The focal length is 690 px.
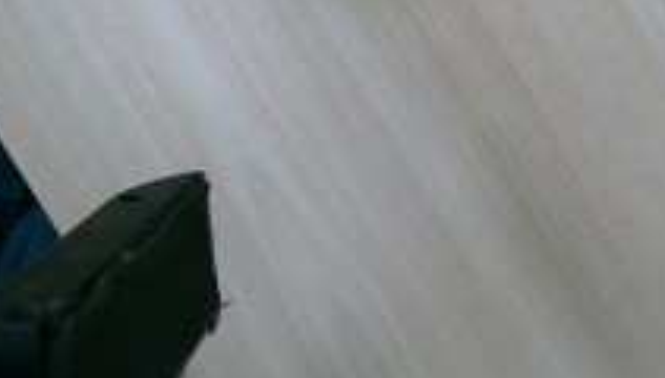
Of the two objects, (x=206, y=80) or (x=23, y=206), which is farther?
(x=23, y=206)

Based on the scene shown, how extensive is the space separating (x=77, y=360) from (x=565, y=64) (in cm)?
16.6

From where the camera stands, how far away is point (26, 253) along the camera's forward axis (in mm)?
304

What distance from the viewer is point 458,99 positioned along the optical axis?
0.667 ft

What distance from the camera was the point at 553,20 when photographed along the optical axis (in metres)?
0.195

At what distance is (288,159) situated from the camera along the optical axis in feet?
0.706

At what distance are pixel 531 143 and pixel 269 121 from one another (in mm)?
80

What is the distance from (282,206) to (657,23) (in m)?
0.126

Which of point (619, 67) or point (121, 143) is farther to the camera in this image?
point (121, 143)

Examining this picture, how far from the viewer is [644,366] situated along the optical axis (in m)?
0.201

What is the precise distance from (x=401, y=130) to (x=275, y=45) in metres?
0.046

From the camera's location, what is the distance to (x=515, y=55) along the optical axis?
19.9 cm

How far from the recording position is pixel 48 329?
0.066m

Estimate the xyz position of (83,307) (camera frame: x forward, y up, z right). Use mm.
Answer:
(70, -11, -23)

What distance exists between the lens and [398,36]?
205mm

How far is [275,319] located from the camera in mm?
221

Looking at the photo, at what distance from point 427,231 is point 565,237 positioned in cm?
4.2

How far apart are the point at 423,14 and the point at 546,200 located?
0.221 feet

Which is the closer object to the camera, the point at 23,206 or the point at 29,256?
the point at 29,256

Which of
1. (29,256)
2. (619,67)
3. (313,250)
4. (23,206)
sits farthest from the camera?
(23,206)

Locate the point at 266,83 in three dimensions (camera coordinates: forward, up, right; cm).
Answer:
(21.4, 3.2, -1.9)

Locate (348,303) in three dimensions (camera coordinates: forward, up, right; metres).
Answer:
(0.216, -0.036, 0.006)

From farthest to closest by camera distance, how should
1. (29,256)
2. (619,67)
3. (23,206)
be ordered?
(23,206)
(29,256)
(619,67)
